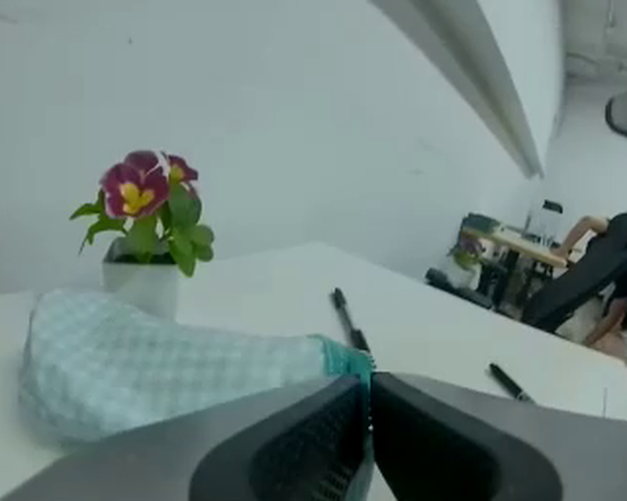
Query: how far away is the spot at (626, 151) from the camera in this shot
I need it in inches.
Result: It's about 104.3 in away.
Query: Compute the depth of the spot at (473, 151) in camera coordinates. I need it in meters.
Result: Roughly 1.347 m from the viewpoint.
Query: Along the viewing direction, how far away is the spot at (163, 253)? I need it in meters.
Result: The camera is 0.248 m from the spot at (163, 253).
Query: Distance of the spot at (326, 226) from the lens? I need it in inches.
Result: Its depth is about 29.7 in.
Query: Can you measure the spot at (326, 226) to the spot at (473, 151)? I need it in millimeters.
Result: Best guess: 1092 mm.
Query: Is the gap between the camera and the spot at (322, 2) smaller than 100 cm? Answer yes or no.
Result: Yes.
